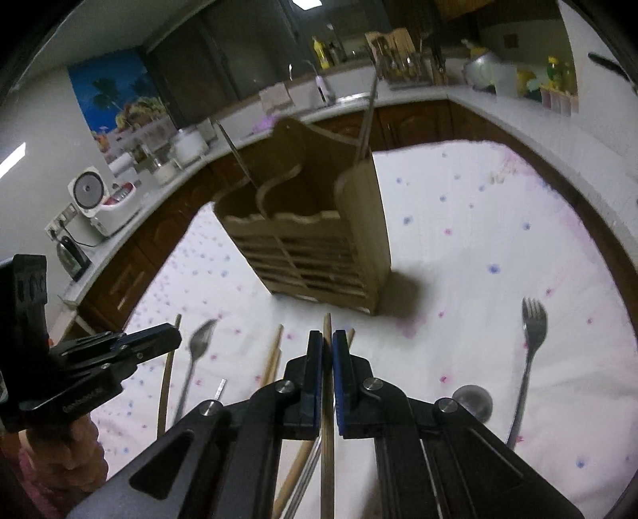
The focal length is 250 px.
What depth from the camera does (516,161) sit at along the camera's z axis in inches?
12.79

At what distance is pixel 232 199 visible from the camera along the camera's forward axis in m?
0.234

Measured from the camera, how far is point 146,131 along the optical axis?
55.29 inches

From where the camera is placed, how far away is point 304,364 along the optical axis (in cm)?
9.5

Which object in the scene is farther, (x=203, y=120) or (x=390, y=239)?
(x=203, y=120)

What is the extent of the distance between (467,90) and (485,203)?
109.2 centimetres

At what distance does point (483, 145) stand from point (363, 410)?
0.547 meters

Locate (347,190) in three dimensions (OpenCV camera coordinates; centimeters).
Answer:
(1.6, -5.5, 15.6)

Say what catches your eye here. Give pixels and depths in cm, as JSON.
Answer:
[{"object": "round spoon bowl", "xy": [472, 401], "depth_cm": 14.4}, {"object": "wooden utensil holder", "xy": [315, 244], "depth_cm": 19.5}]

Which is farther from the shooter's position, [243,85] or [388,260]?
[243,85]

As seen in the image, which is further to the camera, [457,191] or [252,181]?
[457,191]

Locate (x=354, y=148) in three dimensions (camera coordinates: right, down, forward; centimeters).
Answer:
(2.5, -10.2, 17.9)

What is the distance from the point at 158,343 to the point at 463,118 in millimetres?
1128

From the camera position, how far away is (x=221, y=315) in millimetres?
304

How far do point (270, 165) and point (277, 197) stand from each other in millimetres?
59

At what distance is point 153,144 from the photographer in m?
1.506

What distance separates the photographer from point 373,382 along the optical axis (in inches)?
3.18

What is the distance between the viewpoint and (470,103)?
1.913ft
